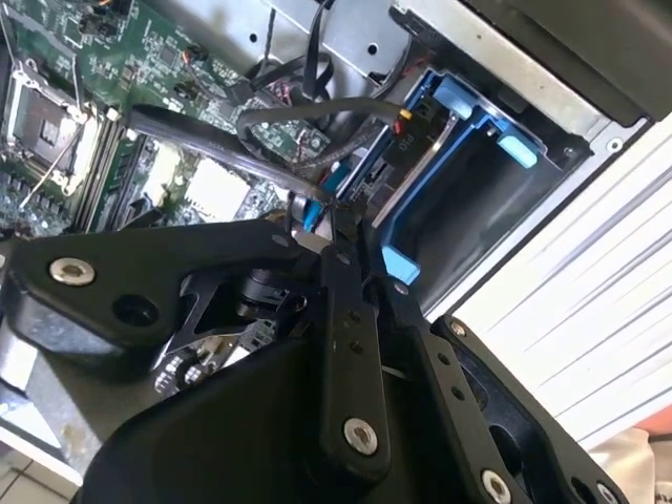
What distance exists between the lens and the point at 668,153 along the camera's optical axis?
28.9 centimetres

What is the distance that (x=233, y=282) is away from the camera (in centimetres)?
10.2

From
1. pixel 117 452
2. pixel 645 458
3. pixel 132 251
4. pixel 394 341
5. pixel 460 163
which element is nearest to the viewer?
pixel 117 452

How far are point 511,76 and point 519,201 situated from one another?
0.069 meters

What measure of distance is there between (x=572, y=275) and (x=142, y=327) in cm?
35.9

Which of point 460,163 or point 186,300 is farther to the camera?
point 460,163

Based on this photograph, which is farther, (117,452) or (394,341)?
(394,341)

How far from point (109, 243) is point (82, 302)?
17 millimetres

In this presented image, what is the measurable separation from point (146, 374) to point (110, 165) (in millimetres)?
313

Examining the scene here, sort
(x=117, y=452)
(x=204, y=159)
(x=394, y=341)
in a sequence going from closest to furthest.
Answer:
(x=117, y=452) < (x=394, y=341) < (x=204, y=159)

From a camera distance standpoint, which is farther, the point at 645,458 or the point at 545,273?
the point at 645,458

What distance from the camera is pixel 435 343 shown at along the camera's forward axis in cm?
9.5

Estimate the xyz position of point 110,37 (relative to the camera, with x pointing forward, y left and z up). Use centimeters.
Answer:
(31.7, 17.3, 16.5)

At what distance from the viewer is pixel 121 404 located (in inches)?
2.56

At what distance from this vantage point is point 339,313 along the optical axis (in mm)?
90

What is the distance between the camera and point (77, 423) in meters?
0.062

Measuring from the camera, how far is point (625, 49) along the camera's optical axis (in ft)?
0.430

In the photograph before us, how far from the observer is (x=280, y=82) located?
11.74 inches

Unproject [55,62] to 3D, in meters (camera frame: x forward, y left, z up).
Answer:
(0.335, 0.228, 0.154)

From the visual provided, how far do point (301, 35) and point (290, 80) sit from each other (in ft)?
0.112

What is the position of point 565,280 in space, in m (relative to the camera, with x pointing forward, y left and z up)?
(0.347, -0.194, -0.025)

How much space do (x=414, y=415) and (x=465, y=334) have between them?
0.039 metres

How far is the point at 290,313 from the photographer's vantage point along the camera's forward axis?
107 mm
